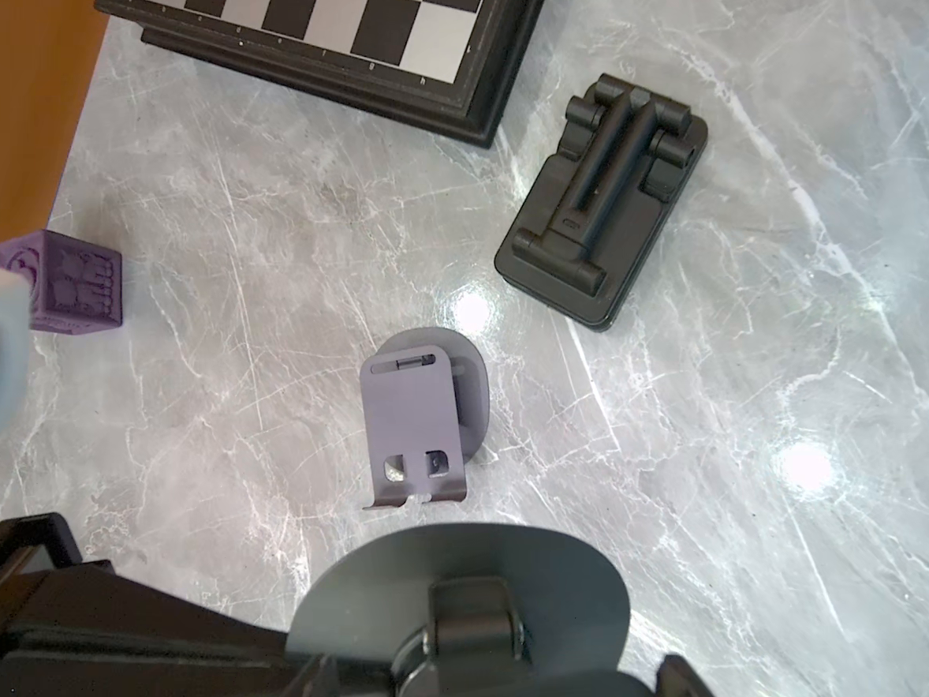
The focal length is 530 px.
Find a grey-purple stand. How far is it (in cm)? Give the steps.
Position in the image: (423, 377)
Edges: (419, 329), (434, 501)
Size in pixels = sqrt((434 - 419)**2 + (501 - 329)**2) = 173 px
Real size ~ 9.7 cm
Distance = focal length * real size / size in pixels = 530 * 9.7 / 173 = 29.7 cm
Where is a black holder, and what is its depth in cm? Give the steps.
Position in the image: (606, 189)
Edges: (541, 170), (660, 227)
Size in pixels = sqrt((660 - 541)**2 + (227 - 170)**2) = 132 px
Real size ~ 7.0 cm
Distance = focal length * real size / size in pixels = 530 * 7.0 / 132 = 28.1 cm
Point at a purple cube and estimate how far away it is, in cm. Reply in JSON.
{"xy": [70, 271], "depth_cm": 37.7}
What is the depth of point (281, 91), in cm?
37.1
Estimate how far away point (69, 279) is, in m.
0.38
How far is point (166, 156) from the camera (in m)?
0.40
